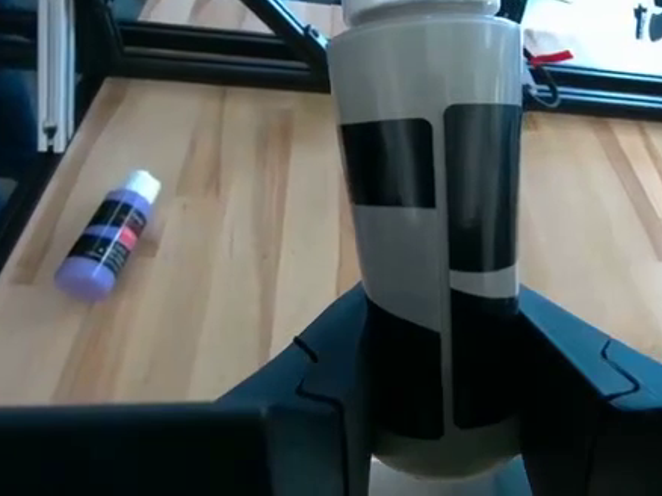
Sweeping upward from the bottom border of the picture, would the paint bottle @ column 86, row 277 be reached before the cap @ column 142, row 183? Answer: Yes.
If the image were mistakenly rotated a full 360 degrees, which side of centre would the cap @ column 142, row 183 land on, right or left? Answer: Left.
